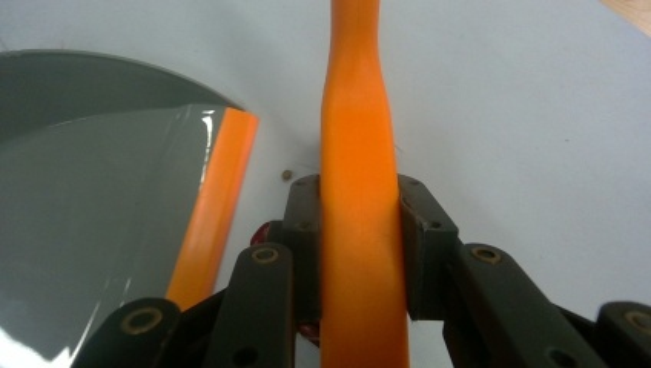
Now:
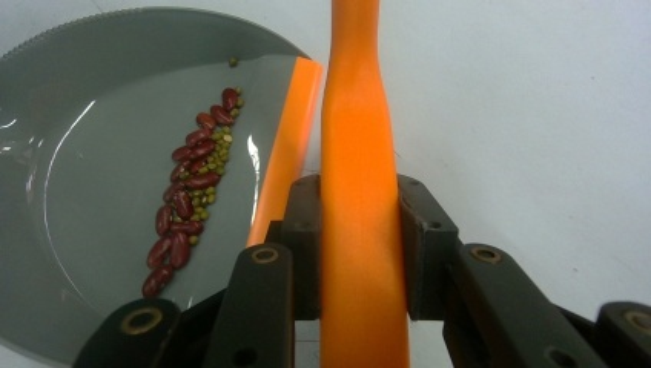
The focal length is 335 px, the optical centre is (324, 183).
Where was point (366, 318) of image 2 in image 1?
moved
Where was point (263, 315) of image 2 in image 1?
on the gripper
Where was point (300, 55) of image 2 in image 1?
[229, 106]
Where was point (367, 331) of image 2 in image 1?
moved
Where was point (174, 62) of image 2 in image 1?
[78, 109]
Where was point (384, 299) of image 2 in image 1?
moved
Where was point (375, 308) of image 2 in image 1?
moved
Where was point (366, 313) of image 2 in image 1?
moved
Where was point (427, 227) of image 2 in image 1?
on the gripper
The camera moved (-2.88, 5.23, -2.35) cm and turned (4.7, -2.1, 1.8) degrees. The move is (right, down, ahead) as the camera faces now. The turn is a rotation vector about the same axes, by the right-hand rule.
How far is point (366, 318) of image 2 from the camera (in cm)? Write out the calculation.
In image 1: it moved, so can't triangulate
Estimated depth ≈ 7.9 cm
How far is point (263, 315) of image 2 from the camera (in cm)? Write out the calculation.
In image 1: it moves with the camera, so can't triangulate
Estimated depth ≈ 5.4 cm
